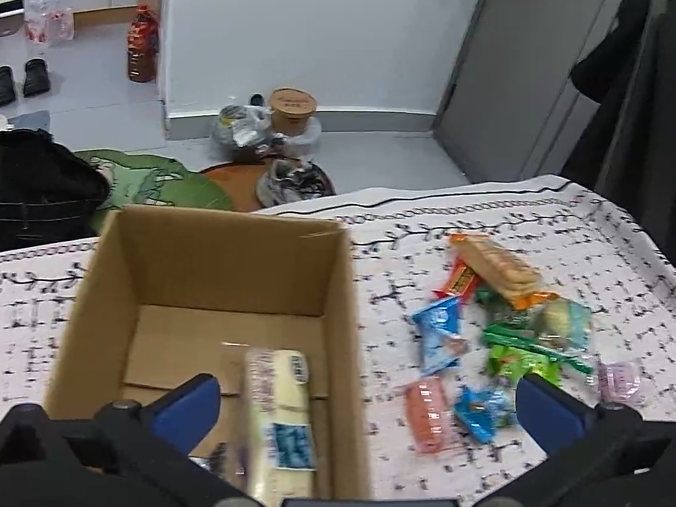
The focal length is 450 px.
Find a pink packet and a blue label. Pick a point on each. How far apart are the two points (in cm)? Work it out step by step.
Pink packet: pixel (426, 415), depth ≈ 29.5 cm
Blue label: pixel (294, 449), depth ≈ 23.8 cm
Gap across the image ≈ 8.1 cm
Depth gap = 29.5 - 23.8 = 5.7 cm
Straight-line distance = √(gap across the image² + depth gap²) = √(8.1² + 5.7²) = 9.9 cm
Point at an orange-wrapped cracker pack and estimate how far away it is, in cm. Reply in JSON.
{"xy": [501, 269], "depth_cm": 35.9}
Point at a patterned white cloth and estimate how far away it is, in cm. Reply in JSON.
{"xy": [587, 241], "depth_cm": 47.9}
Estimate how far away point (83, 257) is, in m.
0.329
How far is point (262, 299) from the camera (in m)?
0.320
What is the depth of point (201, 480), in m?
0.066
